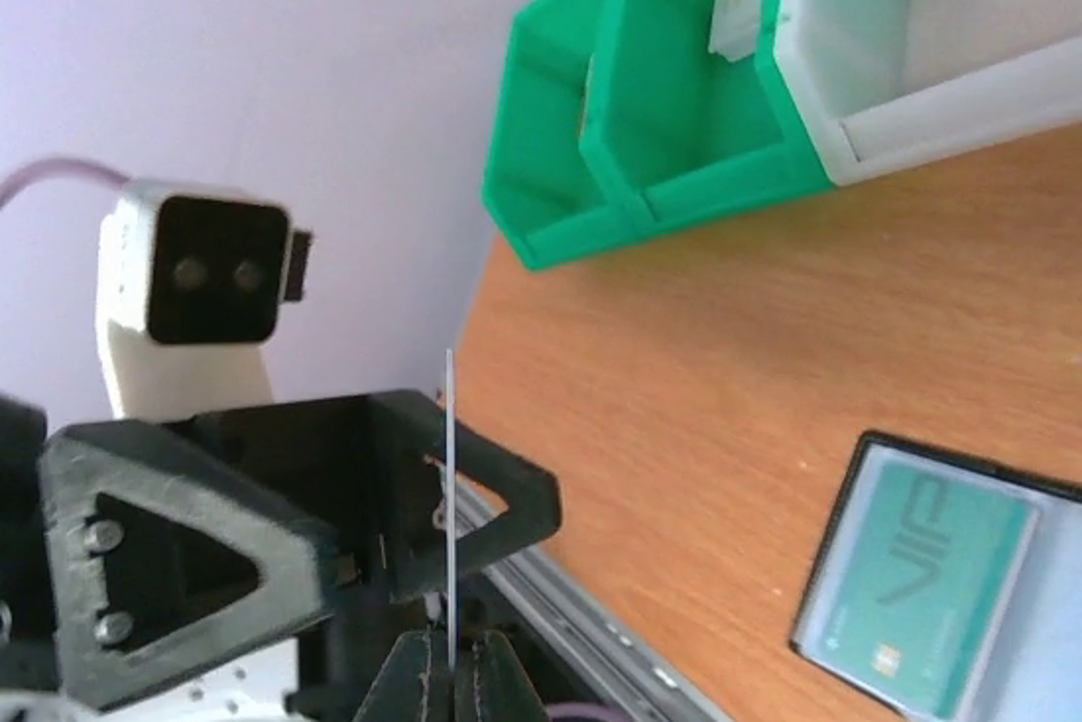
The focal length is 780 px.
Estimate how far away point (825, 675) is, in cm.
33.2
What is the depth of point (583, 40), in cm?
53.8
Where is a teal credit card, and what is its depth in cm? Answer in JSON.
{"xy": [945, 540], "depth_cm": 29.1}
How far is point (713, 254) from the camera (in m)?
0.443
